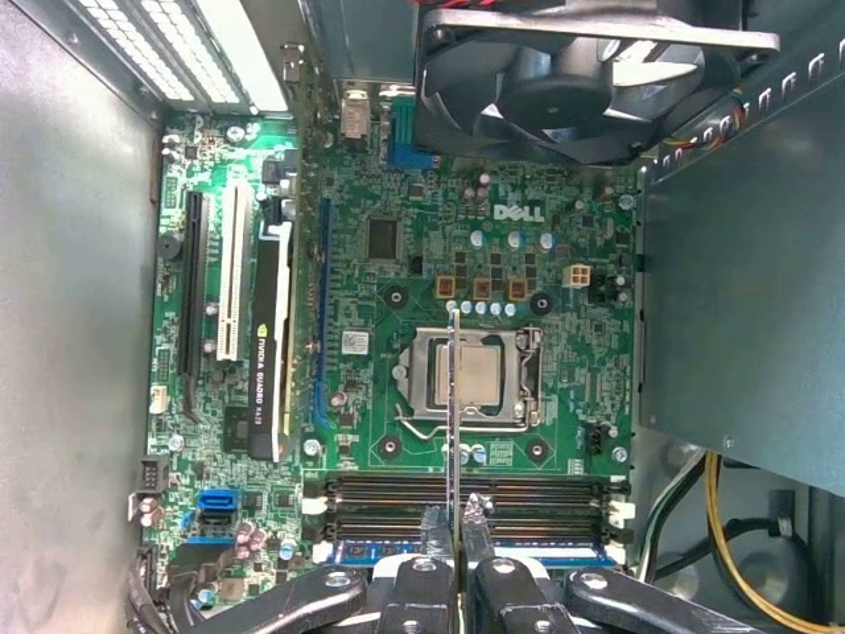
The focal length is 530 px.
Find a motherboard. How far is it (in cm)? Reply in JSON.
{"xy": [254, 369], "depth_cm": 19.1}
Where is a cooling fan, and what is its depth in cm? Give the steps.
Position in the image: (585, 82)
Endpoints: (417, 82), (737, 82)
Size in pixels = 737 − 417 = 320 px
Real size ≈ 9.4 cm
Distance = focal length × real size / size in pixels = 530 × 9.4 / 320 = 15.6 cm
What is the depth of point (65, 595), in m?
0.20
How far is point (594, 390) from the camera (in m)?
0.27
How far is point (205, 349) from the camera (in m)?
0.25
